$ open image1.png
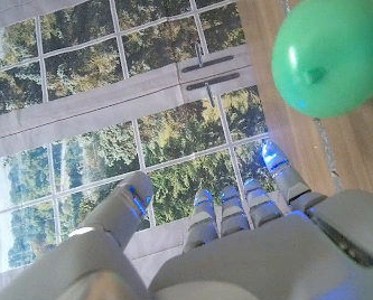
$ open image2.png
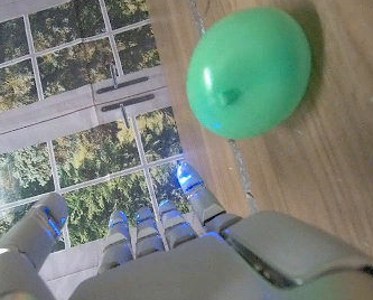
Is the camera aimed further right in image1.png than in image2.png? no
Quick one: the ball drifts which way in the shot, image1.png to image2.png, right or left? left
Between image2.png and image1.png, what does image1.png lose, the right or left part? right
